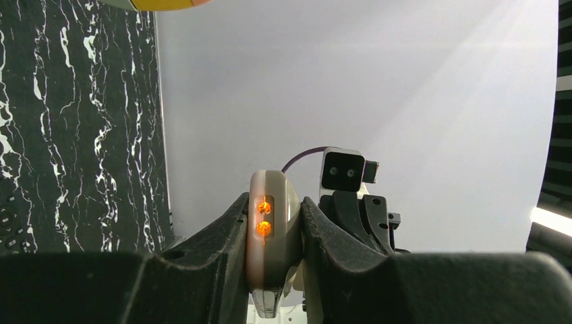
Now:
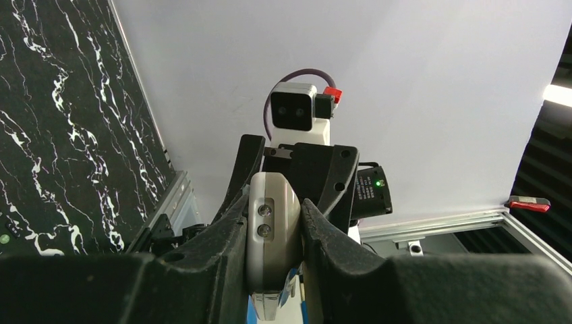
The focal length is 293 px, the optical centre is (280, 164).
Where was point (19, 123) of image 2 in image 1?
[62, 157]
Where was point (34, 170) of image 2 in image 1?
[59, 200]
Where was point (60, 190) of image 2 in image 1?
[73, 224]
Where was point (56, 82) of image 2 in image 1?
[101, 131]
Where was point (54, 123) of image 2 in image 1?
[89, 164]
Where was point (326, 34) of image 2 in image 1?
[335, 131]
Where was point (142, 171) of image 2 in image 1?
[146, 226]
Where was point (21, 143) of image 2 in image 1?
[58, 174]
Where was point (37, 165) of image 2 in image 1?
[63, 196]
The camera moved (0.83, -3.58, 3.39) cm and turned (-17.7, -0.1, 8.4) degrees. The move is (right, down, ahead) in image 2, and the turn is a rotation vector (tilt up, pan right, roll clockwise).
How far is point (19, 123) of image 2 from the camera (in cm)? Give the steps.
Match in image 1: (62, 157)
Lens distortion: small
Without the rotation = (62, 157) rotated by (17.7, 0.1, -8.4) degrees = (49, 97)
Disparity in x = 49 - 19 = 30 px
Pixels from centre = 49 - 280 = -231 px
Depth = (focal length * move right - pixels from centre * move ahead) / disparity = (293 * 0.83 - (-231) * 3.39) / 30 = (243.19 - (-783.09)) / 30 = 1026.28 / 30 = 34.2 cm
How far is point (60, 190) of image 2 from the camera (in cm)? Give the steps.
Match in image 1: (73, 224)
Lens distortion: small
Without the rotation = (73, 224) rotated by (17.7, 0.1, -8.4) degrees = (84, 162)
Disparity in y = 162 - 190 = -28 px
Pixels from centre = 162 - 164 = -2 px
Depth = (focal length * move down - pixels from centre * move ahead) / disparity = (293 * (-3.58) - (-2) * 3.39) / (-28) = (-1048.94 - (-6.78)) / (-28) = -1042.16 / (-28) = 37.2 cm
